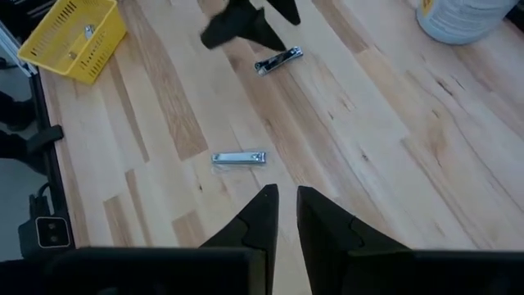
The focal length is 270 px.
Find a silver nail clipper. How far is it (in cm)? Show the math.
Position in the image: (268, 65)
Edge pixels: (256, 71), (301, 48)
Size in pixels = √((301 - 256)² + (71 - 48)²) = 51 px
Real size ≈ 7.8 cm
Distance from the camera = focal length · real size / size in pixels = 270 · 7.8 / 51 = 41.3 cm
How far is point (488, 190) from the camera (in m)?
0.328
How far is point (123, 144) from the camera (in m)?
0.415
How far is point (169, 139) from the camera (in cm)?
40.7
